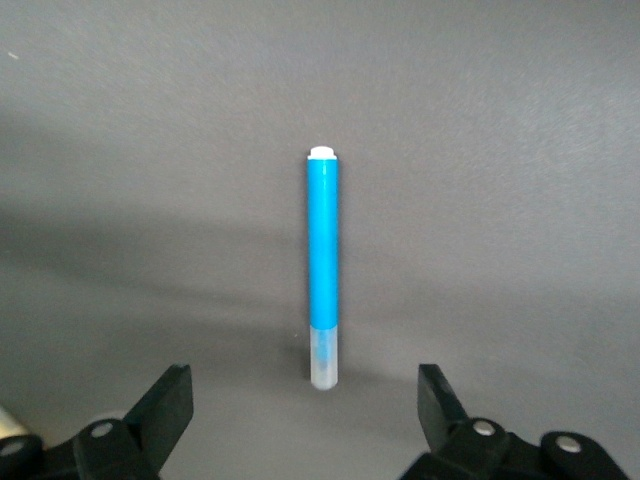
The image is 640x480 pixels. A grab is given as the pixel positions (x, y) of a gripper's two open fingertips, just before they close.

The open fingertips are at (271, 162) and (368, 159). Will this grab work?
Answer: No

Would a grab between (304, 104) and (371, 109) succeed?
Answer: No

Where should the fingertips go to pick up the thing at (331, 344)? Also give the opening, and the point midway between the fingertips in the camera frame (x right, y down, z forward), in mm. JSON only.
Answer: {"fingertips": [[291, 270], [356, 270]], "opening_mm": 37, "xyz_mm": [1, 17, 218]}

